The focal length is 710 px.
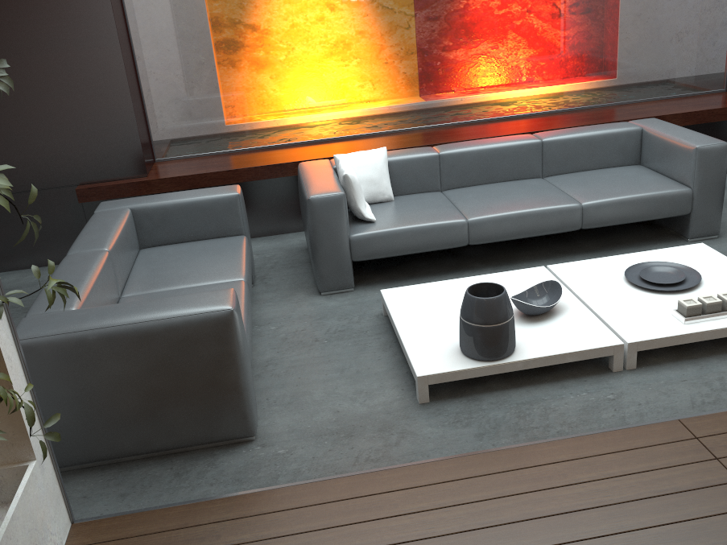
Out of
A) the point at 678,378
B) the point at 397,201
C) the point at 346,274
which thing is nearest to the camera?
the point at 678,378

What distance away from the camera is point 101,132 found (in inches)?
204

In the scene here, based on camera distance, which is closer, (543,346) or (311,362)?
(543,346)

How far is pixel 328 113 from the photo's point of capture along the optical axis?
5.86 meters

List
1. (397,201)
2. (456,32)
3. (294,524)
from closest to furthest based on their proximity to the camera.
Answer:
(294,524) → (397,201) → (456,32)

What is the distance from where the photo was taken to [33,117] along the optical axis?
5085 mm

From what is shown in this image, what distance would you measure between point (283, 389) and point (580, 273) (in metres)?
1.85

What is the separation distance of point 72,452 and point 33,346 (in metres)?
0.51

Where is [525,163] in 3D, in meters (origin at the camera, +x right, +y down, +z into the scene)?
(1.16, -0.78, 5.12)

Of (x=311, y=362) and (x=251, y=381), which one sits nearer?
(x=251, y=381)

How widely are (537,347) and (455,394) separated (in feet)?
1.49

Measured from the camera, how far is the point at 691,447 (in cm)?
285

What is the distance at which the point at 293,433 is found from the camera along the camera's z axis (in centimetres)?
321

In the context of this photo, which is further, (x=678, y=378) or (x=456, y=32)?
(x=456, y=32)

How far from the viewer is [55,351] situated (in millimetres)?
2860

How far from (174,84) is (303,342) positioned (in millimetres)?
2727

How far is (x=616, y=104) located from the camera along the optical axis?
20.3ft

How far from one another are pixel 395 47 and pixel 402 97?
404mm

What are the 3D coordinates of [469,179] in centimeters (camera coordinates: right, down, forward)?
(76, -67, 510)

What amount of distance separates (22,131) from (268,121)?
1.83 metres

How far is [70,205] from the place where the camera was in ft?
17.6

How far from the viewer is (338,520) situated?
2.66 m

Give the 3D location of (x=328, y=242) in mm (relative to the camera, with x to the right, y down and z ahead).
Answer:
(-213, -184, 4389)
